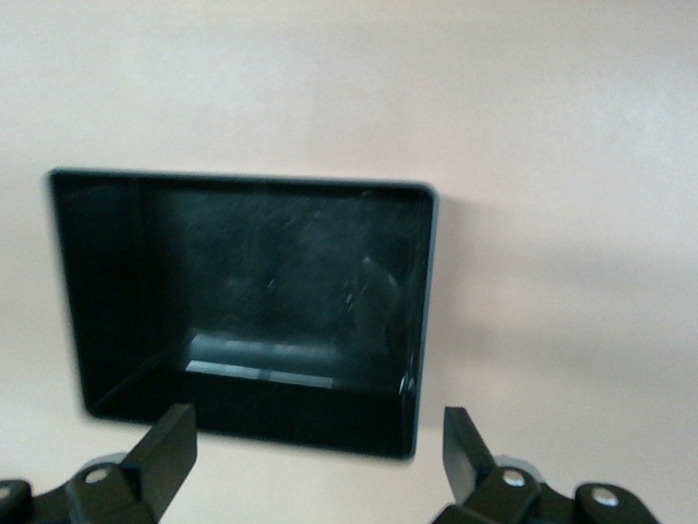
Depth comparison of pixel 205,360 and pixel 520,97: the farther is pixel 205,360.
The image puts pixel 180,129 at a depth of 42.1 centimeters.
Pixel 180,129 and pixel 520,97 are 32.5 centimeters apart.
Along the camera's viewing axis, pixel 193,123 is 41.8 centimeters out.
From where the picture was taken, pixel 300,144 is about 40.8 centimeters away.
